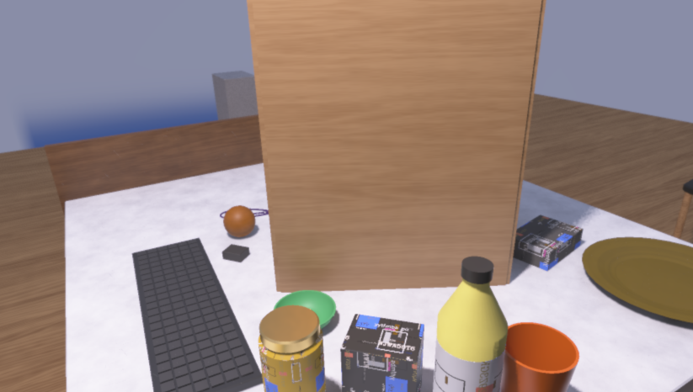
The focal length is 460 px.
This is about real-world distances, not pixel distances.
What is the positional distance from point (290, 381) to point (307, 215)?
29.7 centimetres

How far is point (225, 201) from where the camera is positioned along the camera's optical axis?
116.2cm

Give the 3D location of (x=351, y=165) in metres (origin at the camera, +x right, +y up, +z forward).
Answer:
(0.008, 0.047, 0.705)

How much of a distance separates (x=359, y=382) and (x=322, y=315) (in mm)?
194

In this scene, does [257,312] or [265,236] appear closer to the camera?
[257,312]

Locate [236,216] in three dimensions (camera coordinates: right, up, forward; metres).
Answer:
(-0.225, -0.042, 0.948)

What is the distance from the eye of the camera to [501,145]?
2.289 ft

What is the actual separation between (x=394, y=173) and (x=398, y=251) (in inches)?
5.44

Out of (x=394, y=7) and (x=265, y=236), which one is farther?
(x=265, y=236)

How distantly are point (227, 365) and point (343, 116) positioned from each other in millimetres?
378

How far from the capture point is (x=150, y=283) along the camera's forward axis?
0.80m

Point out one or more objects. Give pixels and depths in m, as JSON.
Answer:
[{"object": "ball", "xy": [239, 220], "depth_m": 0.947}, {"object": "bottle", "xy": [471, 336], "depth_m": 0.445}, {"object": "block", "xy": [236, 253], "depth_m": 0.884}, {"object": "keyboard", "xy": [190, 325], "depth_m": 0.699}]

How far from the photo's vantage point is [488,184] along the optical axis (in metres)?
0.72

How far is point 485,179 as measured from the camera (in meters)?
0.72

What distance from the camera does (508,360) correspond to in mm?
496

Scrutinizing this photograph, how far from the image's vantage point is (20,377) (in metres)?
1.61

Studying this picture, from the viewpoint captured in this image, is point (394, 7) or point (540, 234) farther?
point (540, 234)

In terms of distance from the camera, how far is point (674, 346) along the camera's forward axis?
651mm
